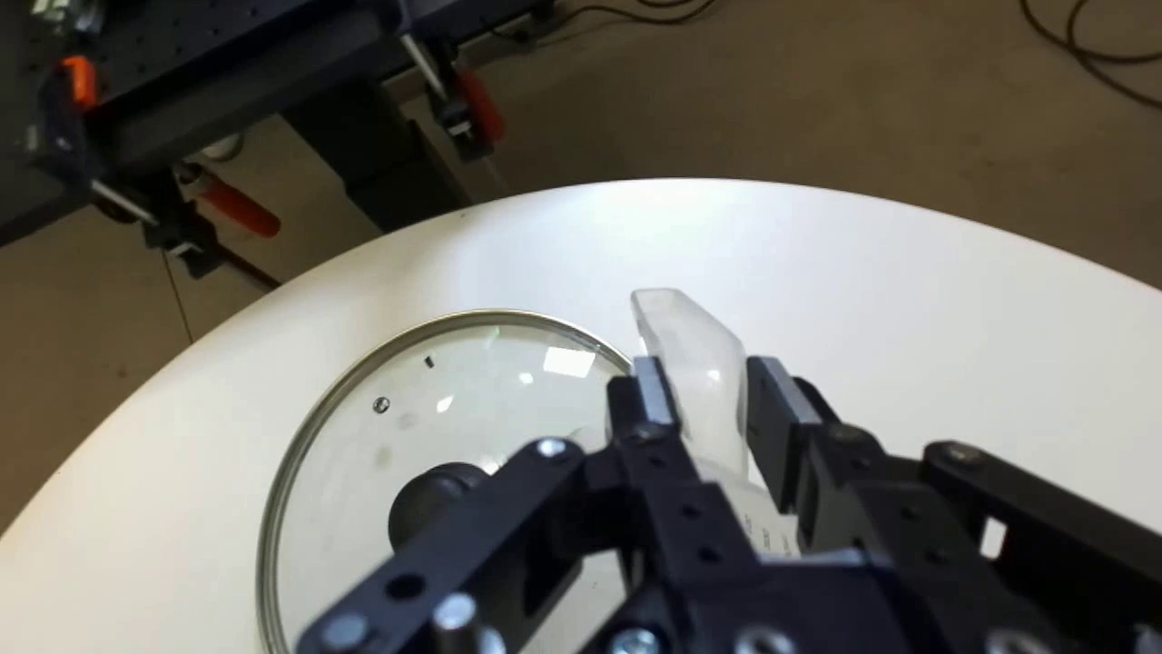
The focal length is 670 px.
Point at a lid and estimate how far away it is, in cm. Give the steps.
Pixel: (486, 380)
Endpoints: (259, 549), (587, 334)
Span in pixels = √((587 − 259)² + (549 − 334)²) = 392 px
Real span ≈ 22.6 cm
Distance from the camera = focal length × real span / span in pixels = 670 × 22.6 / 392 = 38.6 cm
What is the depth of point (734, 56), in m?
1.501
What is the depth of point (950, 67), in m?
1.331
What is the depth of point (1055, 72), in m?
1.251
